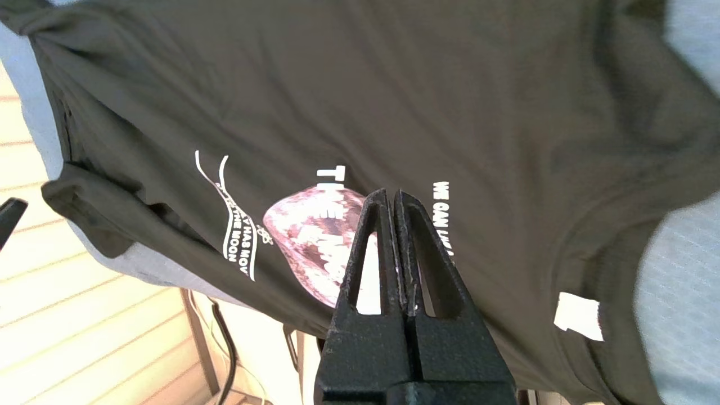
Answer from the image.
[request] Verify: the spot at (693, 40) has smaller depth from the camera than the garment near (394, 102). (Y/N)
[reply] Y
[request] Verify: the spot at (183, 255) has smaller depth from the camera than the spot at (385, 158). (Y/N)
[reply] N
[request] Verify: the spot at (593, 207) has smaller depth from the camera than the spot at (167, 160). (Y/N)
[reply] Y
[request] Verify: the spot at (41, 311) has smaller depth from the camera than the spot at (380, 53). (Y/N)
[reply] N
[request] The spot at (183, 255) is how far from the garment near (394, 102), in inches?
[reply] ~11.3 inches
